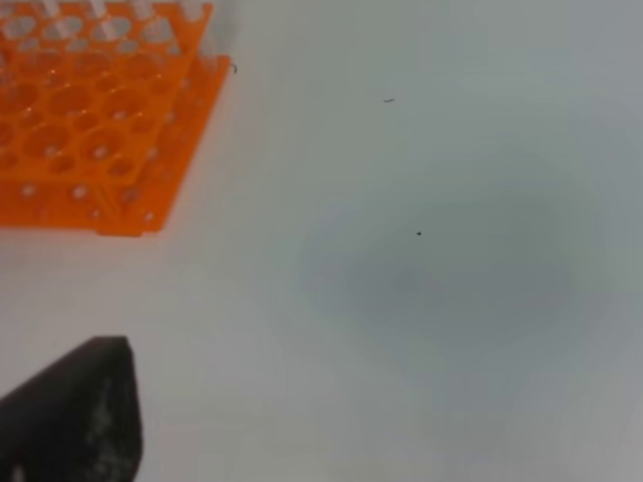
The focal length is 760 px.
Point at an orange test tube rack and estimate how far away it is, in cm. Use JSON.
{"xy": [103, 118], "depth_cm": 48.5}
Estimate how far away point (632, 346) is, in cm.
41.6
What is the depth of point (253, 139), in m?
0.544
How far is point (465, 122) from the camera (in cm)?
54.3
